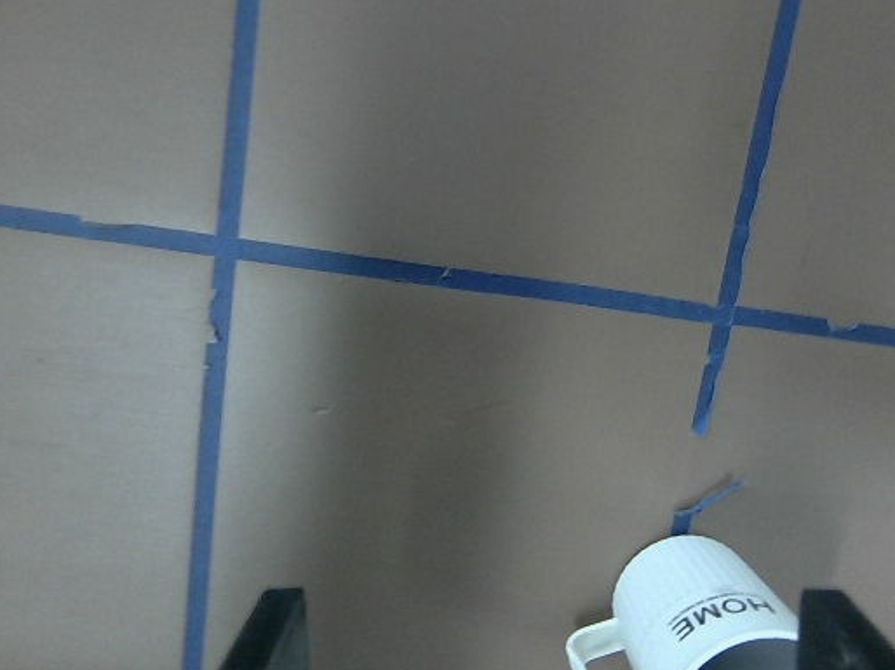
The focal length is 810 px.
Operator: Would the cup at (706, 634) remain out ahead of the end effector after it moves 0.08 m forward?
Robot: yes
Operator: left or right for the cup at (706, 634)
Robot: right
